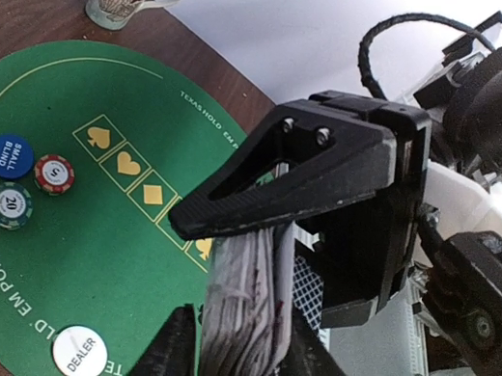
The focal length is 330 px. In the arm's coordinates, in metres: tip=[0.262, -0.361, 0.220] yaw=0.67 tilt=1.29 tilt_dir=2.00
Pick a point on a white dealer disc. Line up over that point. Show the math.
White dealer disc: at (80, 351)
Spot straight below the gripper: (76, 355)
Offset right in the picture ≈ 0.002 m
Offset up in the picture ≈ 0.005 m
Picture right, in the arm's axes = (cos(yaw), sin(yaw)) = (cos(0.67), sin(0.67)) = (0.784, 0.621)
Picture up, in the arm's axes = (-sin(yaw), cos(yaw)) = (-0.621, 0.784)
Move = offset right × picture right + offset up × picture up = 0.002 × (0.784, 0.621) + 0.005 × (-0.621, 0.784) = (-0.002, 0.005) m
Target = tip + move = (0.262, -0.361) + (-0.002, 0.005) = (0.260, -0.356) m
Length of the move = √((-0.002)² + 0.005²) = 0.005 m
Already lined up (within 0.02 m)? 0.005 < 0.02, so yes
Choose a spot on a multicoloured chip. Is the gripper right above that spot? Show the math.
Multicoloured chip: at (54, 173)
Spot straight below the gripper: (76, 355)
Offset right in the picture ≈ -0.068 m
Offset up in the picture ≈ 0.152 m
Picture right, in the arm's axes = (cos(yaw), sin(yaw)) = (cos(0.67), sin(0.67)) = (0.784, 0.621)
Picture up, in the arm's axes = (-sin(yaw), cos(yaw)) = (-0.621, 0.784)
Move = offset right × picture right + offset up × picture up = -0.068 × (0.784, 0.621) + 0.152 × (-0.621, 0.784) = (-0.148, 0.077) m
Target = tip + move = (0.262, -0.361) + (-0.148, 0.077) = (0.114, -0.284) m
Length of the move = √((-0.148)² + 0.077²) = 0.167 m
Lined up (within 0.02 m)? 0.167 ≥ 0.02, so no
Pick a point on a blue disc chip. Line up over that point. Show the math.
Blue disc chip: at (9, 154)
Spot straight below the gripper: (76, 355)
Offset right in the picture ≈ -0.117 m
Offset up in the picture ≈ 0.149 m
Picture right, in the arm's axes = (cos(yaw), sin(yaw)) = (cos(0.67), sin(0.67)) = (0.784, 0.621)
Picture up, in the arm's axes = (-sin(yaw), cos(yaw)) = (-0.621, 0.784)
Move = offset right × picture right + offset up × picture up = -0.117 × (0.784, 0.621) + 0.149 × (-0.621, 0.784) = (-0.184, 0.044) m
Target = tip + move = (0.262, -0.361) + (-0.184, 0.044) = (0.078, -0.317) m
Length of the move = √((-0.184)² + 0.044²) = 0.189 m
Already lined up (within 0.02 m)? 0.189 ≥ 0.02, so no
